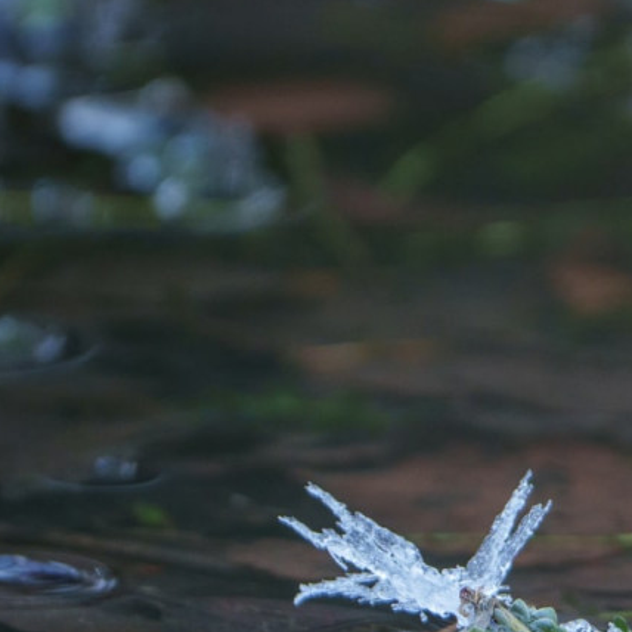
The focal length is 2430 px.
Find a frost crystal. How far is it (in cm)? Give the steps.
Location: (408, 569)
Edges: (300, 589), (514, 558)
Span in the image = sqrt((514 - 300)**2 + (589 - 558)**2) = 216 px
Physical span ~ 2.5 cm
Distance from the camera = focal length * physical span / span in the image = 2430 * 2.5 / 216 = 28.1 cm
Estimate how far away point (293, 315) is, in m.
0.431
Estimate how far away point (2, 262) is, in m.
0.454
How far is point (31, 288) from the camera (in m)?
0.441
